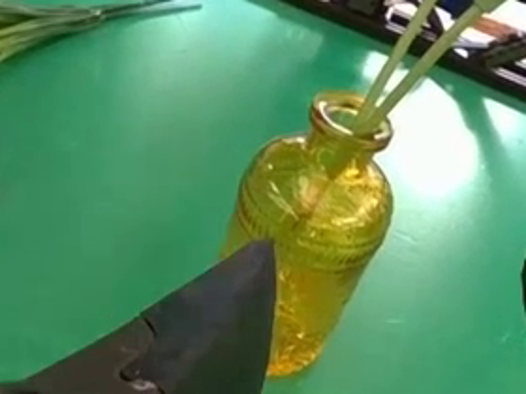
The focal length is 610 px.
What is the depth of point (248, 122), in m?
0.441
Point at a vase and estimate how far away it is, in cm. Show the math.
Position in the image: (316, 199)
Endpoints: (239, 194), (368, 264)
Span in the image = √((368 − 239)² + (264 − 194)²) = 147 px
True span ≈ 5.8 cm
Distance from the camera = focal length × true span / span in the image = 610 × 5.8 / 147 = 24.1 cm
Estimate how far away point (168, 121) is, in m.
0.409
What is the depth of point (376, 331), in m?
0.323
